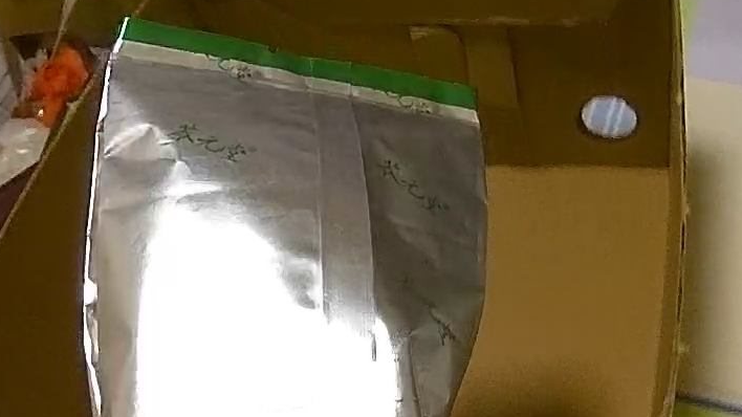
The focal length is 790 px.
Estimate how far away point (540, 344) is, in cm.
30.5
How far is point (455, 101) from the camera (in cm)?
14.7
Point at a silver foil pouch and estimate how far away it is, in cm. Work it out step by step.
Location: (287, 228)
Edge pixels: (88, 361), (459, 382)
Size in the image = √((459 - 88)² + (382 - 361)²) = 372 px
Actual size ≈ 5.7 cm
Depth = focal length × actual size / size in the image = 790 × 5.7 / 372 = 12.1 cm
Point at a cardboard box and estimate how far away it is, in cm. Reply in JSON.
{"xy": [543, 20], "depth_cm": 26.6}
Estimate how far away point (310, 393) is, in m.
0.111
